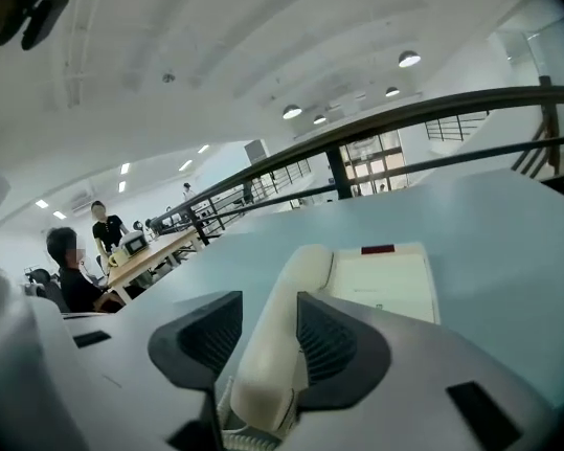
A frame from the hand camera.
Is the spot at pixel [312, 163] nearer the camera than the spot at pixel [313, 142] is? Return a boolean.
false

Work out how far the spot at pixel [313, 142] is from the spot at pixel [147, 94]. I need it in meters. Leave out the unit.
3.83

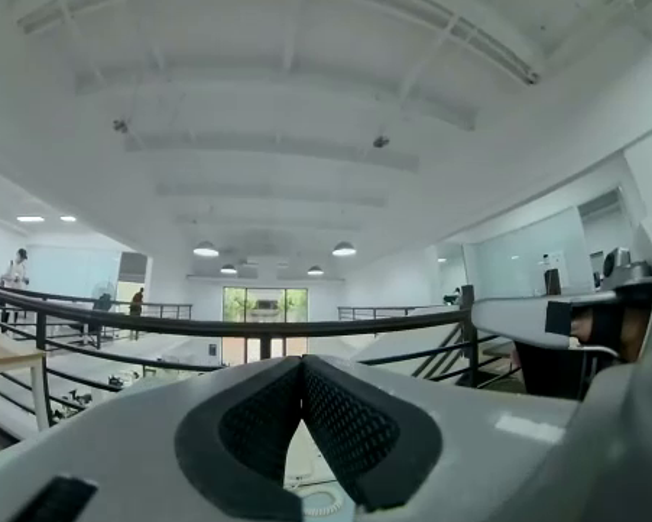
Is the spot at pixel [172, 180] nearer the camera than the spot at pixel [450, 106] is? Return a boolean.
false

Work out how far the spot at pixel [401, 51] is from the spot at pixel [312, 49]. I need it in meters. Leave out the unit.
1.02

